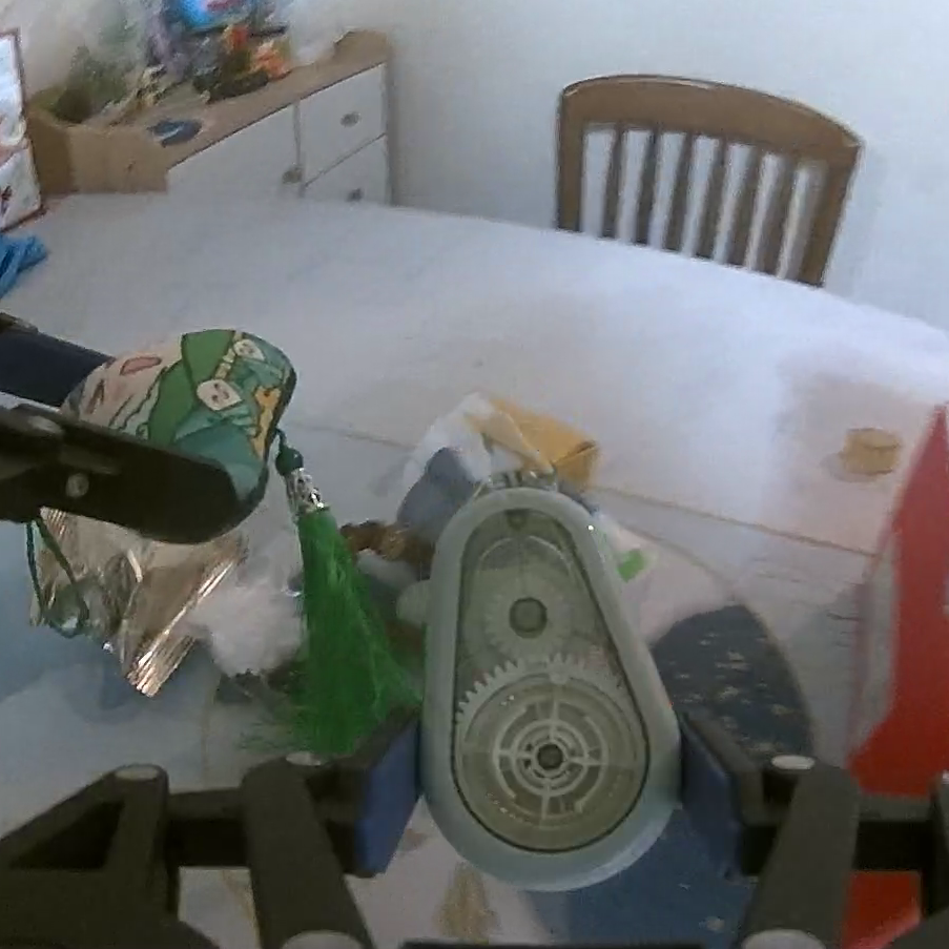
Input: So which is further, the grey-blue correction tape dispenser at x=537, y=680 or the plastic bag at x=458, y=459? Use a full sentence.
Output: Of the grey-blue correction tape dispenser at x=537, y=680 and the plastic bag at x=458, y=459, the one farther from the camera is the plastic bag.
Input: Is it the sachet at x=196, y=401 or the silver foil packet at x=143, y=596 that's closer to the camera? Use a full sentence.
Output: Between the sachet at x=196, y=401 and the silver foil packet at x=143, y=596, the one that comes first in depth is the sachet.
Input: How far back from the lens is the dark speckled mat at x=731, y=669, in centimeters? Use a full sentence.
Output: Measured from the camera, the dark speckled mat at x=731, y=669 is 32.8 cm away.
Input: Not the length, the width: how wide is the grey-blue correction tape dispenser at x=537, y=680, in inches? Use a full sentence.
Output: The grey-blue correction tape dispenser at x=537, y=680 is roughly 1.7 in across.
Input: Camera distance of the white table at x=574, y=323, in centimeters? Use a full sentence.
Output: Relative to the camera, the white table at x=574, y=323 sits at a depth of 51.8 cm.
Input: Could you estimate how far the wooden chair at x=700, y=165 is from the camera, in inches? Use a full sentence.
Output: Along the camera's viewing axis, the wooden chair at x=700, y=165 is 44.3 in out.
